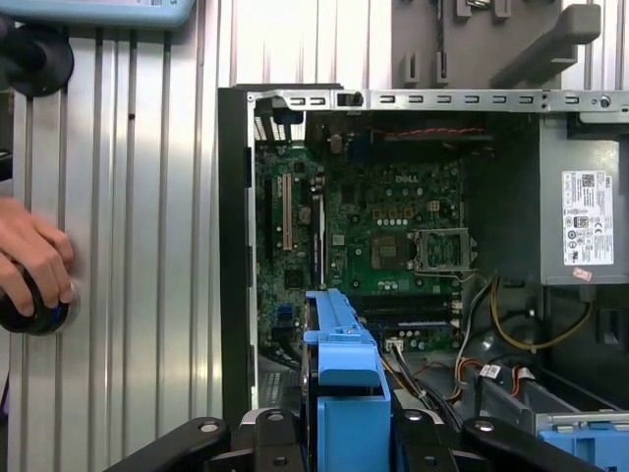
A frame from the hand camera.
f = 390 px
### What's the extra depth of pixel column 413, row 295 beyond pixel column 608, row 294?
11 cm

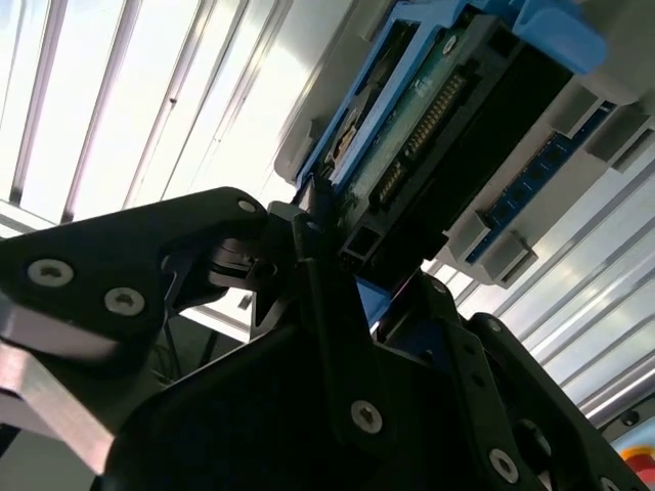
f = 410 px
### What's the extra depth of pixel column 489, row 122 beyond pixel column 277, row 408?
3 cm

